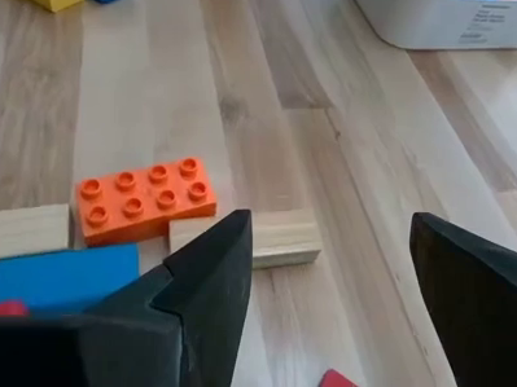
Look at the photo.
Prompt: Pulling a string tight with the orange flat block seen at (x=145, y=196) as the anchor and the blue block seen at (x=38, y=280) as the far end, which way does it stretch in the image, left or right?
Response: Left

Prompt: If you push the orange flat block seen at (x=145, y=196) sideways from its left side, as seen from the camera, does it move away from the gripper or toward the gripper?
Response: Toward the gripper

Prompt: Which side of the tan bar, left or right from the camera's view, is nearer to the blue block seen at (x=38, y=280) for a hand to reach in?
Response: Left

